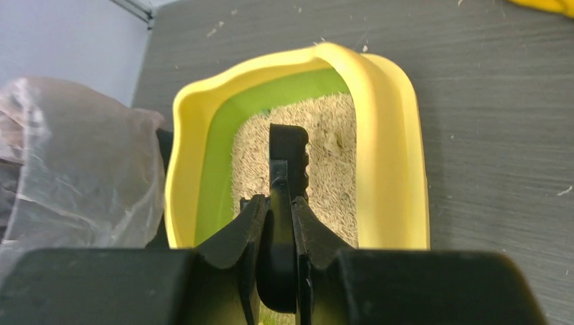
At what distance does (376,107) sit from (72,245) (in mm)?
302

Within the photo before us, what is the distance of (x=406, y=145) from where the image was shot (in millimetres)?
253

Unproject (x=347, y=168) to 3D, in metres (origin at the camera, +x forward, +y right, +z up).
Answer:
(0.340, 0.074, -0.002)

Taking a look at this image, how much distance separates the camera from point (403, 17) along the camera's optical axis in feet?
1.184

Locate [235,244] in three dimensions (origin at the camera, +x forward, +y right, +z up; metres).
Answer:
(0.084, -0.014, -0.022)

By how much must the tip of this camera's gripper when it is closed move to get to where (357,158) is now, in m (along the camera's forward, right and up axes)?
(0.065, 0.057, 0.023)

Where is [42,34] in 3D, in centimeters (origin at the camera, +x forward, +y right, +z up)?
(61.3, -50.9, 27.8)

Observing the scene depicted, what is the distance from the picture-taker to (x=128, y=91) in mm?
763

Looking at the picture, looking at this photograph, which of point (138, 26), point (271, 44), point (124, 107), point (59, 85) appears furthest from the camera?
point (138, 26)

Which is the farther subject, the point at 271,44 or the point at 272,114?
the point at 271,44

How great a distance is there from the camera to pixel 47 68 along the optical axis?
0.627 metres

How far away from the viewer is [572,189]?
0.820ft

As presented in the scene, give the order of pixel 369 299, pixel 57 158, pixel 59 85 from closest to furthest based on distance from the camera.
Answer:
1. pixel 369 299
2. pixel 57 158
3. pixel 59 85

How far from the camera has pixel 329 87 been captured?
1.154ft

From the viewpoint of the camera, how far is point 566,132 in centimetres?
25.9

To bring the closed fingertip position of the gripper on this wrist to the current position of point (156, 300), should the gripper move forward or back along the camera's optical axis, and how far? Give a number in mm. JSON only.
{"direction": "back", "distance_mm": 117}

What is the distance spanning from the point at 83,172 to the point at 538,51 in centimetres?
45.3

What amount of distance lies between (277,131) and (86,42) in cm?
71.6

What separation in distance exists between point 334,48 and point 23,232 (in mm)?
308

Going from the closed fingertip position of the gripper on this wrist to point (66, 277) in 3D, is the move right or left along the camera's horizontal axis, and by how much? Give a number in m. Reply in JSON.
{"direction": "left", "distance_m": 0.021}

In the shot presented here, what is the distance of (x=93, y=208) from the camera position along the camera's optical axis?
28.1cm

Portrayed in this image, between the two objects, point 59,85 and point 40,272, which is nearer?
point 40,272

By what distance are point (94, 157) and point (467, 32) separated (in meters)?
0.415

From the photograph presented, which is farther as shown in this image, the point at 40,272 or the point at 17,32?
the point at 17,32

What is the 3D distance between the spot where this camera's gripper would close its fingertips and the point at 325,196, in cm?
21.4

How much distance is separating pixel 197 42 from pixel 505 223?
586 mm

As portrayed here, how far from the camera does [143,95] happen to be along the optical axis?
0.672m
